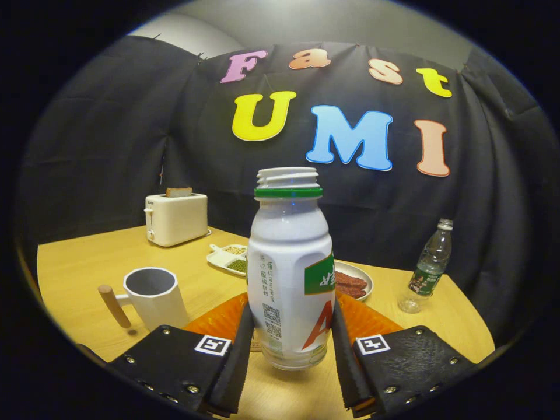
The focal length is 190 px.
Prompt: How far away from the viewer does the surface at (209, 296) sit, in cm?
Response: approximately 32.6 centimeters

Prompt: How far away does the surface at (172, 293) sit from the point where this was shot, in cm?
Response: approximately 18.9 centimeters

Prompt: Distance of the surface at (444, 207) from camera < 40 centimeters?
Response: no

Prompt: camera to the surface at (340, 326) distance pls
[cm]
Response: approximately 8.3 centimeters

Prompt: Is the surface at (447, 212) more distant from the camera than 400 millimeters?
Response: yes

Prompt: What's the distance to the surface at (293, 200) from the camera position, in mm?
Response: approximately 93 millimeters

